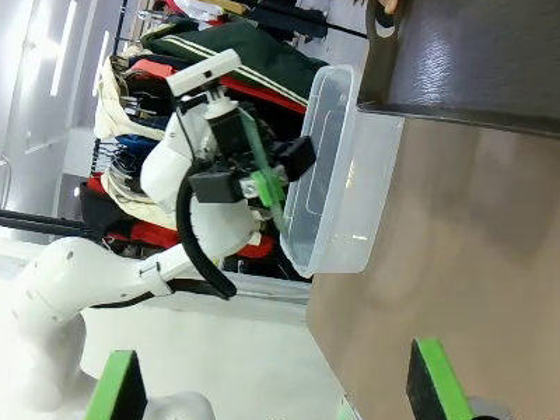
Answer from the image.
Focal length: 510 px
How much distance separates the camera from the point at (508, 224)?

The point at (508, 224) sits about 0.477 meters away.

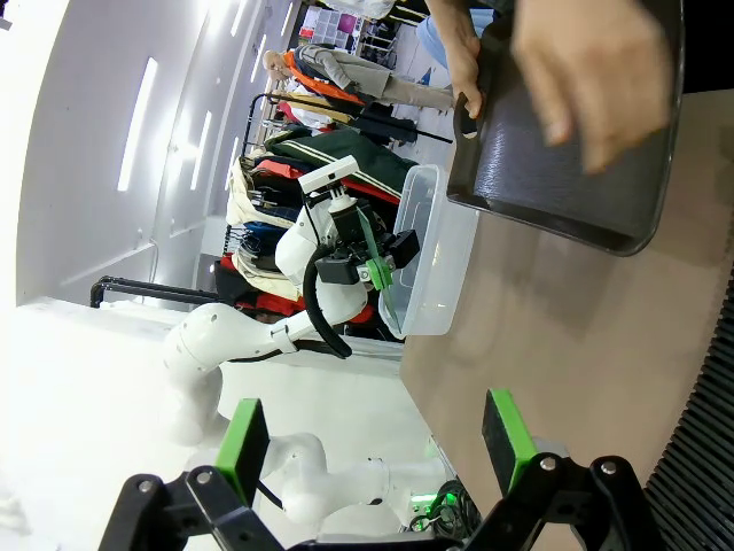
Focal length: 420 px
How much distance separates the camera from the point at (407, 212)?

The point at (407, 212) sits about 0.878 meters away.

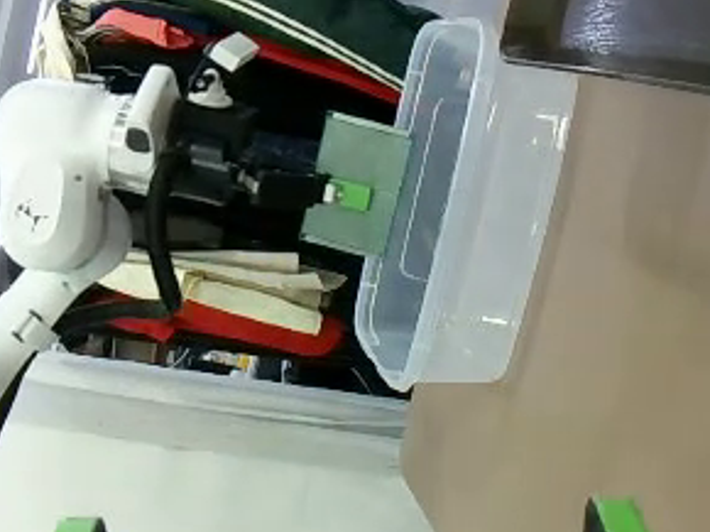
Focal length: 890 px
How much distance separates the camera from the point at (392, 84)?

The point at (392, 84) sits about 1.860 meters away.

